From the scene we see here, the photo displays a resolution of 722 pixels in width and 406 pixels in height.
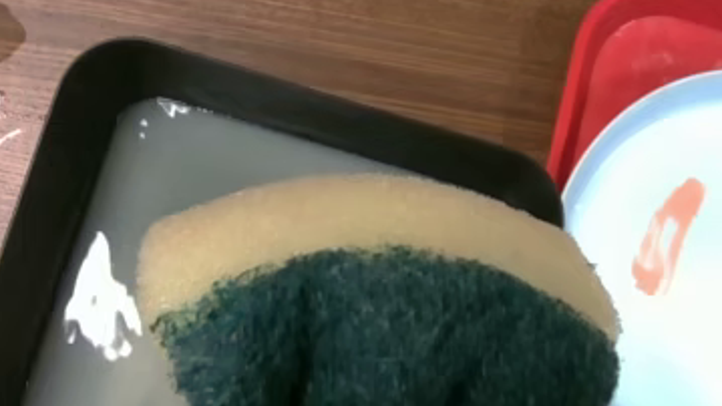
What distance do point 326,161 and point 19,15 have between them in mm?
143

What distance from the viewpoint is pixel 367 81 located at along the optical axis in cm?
28.7

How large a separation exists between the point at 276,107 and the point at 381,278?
7.85 inches

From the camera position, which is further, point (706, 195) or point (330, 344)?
point (706, 195)

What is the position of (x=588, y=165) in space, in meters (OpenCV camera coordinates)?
(0.094, -0.015, 0.269)

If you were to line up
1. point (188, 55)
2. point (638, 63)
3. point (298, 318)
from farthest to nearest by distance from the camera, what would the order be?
point (638, 63) → point (188, 55) → point (298, 318)

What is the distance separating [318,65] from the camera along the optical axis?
28.7 centimetres

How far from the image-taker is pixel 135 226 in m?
0.265

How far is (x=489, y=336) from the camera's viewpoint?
2.69 inches

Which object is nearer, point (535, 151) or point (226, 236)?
point (226, 236)

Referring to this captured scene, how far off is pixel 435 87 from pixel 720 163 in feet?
0.425

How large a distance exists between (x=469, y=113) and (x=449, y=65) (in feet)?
0.076

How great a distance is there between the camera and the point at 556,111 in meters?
0.291

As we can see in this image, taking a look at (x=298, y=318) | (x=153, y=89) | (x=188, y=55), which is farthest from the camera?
(x=153, y=89)

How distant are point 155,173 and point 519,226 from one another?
0.216 m

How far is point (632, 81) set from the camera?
29.2 cm

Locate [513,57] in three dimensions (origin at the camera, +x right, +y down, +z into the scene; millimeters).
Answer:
(68, -64, 294)

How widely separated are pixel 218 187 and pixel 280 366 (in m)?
0.210

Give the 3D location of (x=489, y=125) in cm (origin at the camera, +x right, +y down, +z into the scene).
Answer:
(5.6, -3.3, 28.7)

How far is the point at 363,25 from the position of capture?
0.292 metres

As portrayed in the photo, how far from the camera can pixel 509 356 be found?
0.069 metres

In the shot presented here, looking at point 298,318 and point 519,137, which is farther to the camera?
point 519,137

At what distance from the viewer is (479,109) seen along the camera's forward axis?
288mm
